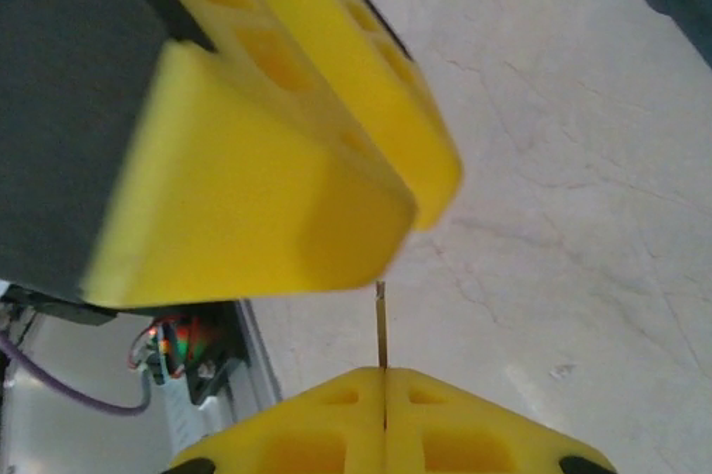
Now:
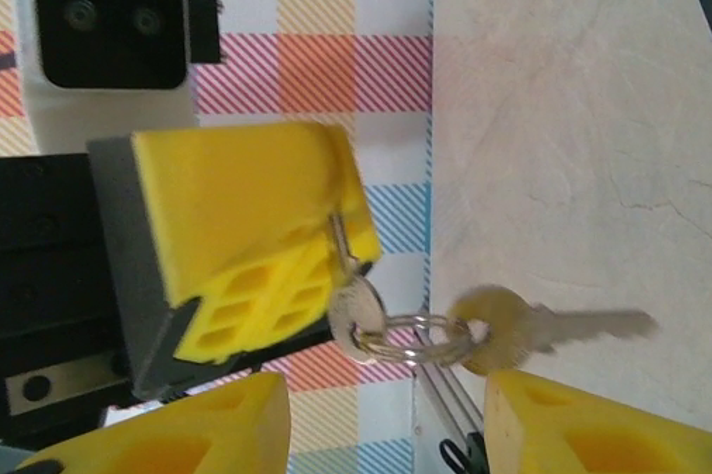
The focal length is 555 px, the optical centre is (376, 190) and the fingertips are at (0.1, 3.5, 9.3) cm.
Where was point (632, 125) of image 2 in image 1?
[487, 0]
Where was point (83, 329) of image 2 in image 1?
out of view
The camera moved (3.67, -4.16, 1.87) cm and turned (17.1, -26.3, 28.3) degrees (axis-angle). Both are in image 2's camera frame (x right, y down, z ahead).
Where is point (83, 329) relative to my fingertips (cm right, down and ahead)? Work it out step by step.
Same point in image 1: out of view, so can't triangulate
Estimated depth ≈ 14.3 cm
Right of the camera = (x - centre x) × depth / focal length = (83 - 376) × 14.3 / 555 = -7.5 cm
Down from the camera = (y - centre y) × depth / focal length = (329 - 190) × 14.3 / 555 = 3.6 cm
Offset = (right, down, depth) - fingertips = (-7.5, 3.6, 14.3) - (0.1, 3.5, 9.3) = (-7.6, 0.1, 5.0) cm
Would closing now pinch that exact spot? no
